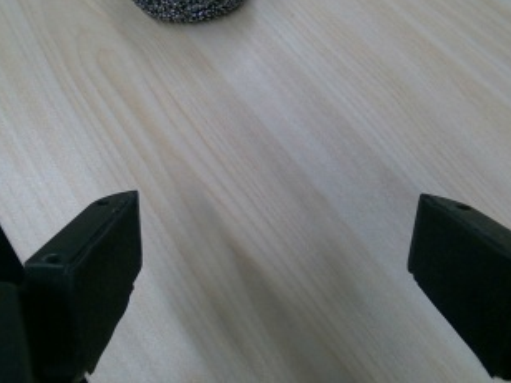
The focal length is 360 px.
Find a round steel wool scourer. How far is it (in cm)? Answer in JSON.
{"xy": [175, 4], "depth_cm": 14.4}
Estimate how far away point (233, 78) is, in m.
0.152
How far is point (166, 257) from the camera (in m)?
0.134
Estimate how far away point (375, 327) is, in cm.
12.7
